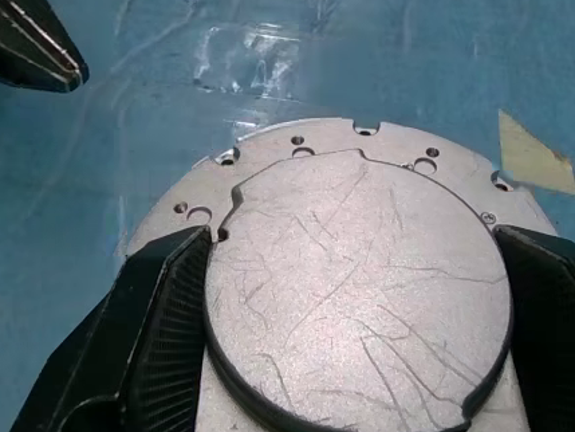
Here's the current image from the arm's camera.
Taking depth into account, the spot at 262,273 and the spot at 123,223 are 2.7 inches apart.
Taking depth into account, the spot at 280,3 and the spot at 79,145 are 3.6 inches apart.
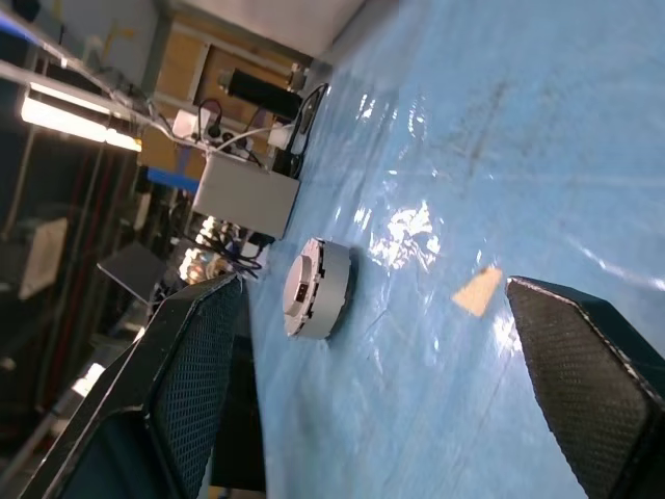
Taking depth into account, the spot at 417,108 and the spot at 357,408 are 9.3 inches apart.
Taking depth into account, the spot at 390,269 and the spot at 612,250 are 6.4 inches apart.
